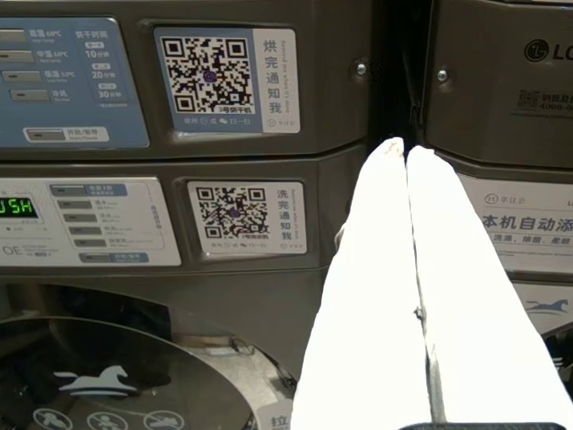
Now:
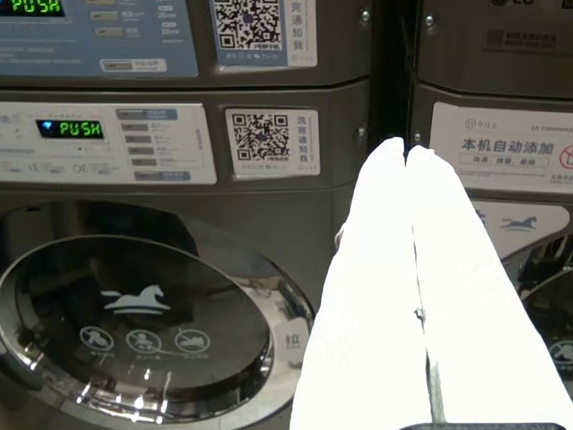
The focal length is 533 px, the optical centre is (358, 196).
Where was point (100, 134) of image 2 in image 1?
[32, 212]
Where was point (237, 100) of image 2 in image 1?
[201, 173]
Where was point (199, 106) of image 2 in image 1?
[154, 180]
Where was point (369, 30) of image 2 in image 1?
[366, 85]
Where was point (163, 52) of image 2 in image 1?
[102, 119]
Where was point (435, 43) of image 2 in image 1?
[450, 105]
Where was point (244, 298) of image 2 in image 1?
[222, 380]
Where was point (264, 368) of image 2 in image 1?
out of view
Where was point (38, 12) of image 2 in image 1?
out of view
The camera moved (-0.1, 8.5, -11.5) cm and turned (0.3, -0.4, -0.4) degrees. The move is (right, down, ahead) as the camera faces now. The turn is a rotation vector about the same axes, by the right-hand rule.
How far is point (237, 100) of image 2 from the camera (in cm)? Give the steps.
Match in image 1: (201, 173)
Lens distortion: small
With the camera's turn undone = (201, 173) rotated by (-0.3, 0.4, 0.4) degrees = (205, 175)
Disparity in y = 175 − 100 = 75 px
Pixels from centre = 175 − 196 = -21 px
Depth = (focal length × move down − pixels from centre × move ahead) / disparity = (533 × 8.5 − (-21) × (-11.5)) / 75 = (4530.5 − 241.5) / 75 = 4289 / 75 = 57.2 cm
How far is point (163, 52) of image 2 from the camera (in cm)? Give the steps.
Match in image 1: (102, 119)
Lens distortion: small
With the camera's turn undone = (102, 119) rotated by (-0.3, 0.4, 0.4) degrees = (107, 120)
Disparity in y = 120 − 52 = 68 px
Pixels from centre = 120 − 196 = -76 px
Depth = (focal length × move down − pixels from centre × move ahead) / disparity = (533 × 8.5 − (-76) × (-11.5)) / 68 = (4530.5 − 874) / 68 = 3656.5 / 68 = 53.8 cm
